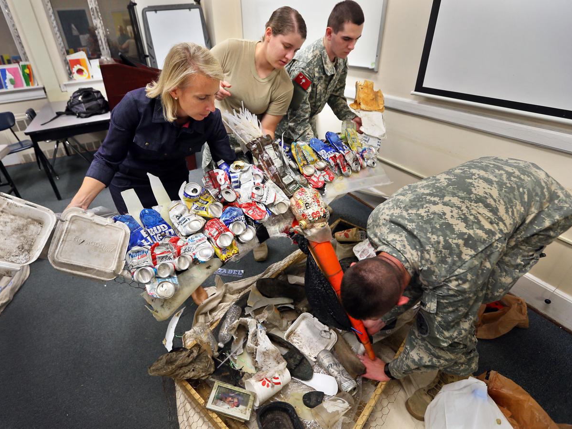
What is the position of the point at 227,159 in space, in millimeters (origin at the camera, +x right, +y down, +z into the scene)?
(-318, -297, 1638)

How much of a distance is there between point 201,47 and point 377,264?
3.49ft

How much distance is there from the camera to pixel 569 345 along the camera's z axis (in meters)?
1.89

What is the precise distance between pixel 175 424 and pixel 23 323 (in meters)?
1.32

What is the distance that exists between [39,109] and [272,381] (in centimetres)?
439

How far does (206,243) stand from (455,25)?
216cm

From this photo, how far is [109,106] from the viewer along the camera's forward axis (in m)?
3.35

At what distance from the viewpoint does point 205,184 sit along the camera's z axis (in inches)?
59.4

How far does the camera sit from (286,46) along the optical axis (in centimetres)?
162

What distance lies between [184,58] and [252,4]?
3.24m

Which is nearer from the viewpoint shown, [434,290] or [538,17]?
[434,290]

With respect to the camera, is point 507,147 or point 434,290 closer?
point 434,290

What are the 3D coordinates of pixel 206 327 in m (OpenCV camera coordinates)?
(-0.41, 0.58, 1.55)

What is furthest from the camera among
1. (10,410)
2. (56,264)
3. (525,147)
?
(525,147)

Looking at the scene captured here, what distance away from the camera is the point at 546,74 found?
1.70 m

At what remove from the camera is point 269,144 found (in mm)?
1675

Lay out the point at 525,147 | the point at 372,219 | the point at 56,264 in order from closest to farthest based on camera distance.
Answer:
the point at 56,264 → the point at 372,219 → the point at 525,147

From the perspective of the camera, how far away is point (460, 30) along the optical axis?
6.62 feet

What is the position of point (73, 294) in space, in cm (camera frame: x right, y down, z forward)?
(-153, 58, 218)

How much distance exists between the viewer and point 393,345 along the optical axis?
1611 mm

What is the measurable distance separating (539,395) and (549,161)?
52.4 inches

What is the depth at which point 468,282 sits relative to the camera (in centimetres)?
105

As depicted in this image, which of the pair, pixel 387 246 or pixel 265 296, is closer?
pixel 387 246
